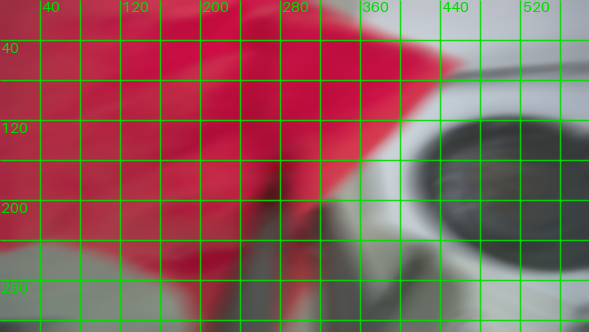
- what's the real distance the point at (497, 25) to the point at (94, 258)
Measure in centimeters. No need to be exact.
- About 79 cm, straight-line.
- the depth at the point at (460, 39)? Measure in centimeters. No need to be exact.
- Estimated at 56 cm.
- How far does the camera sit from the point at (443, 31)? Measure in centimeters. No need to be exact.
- Approximately 56 cm.
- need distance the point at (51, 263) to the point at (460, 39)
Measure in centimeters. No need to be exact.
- Roughly 82 cm.
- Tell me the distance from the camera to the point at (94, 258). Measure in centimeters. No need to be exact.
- I'd estimate 14 cm.
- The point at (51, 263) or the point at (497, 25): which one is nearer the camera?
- The nearer one is the point at (51, 263).
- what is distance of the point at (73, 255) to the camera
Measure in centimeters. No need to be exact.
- About 13 cm.
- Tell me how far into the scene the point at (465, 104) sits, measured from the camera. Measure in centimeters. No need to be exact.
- Roughly 57 cm from the viewpoint.
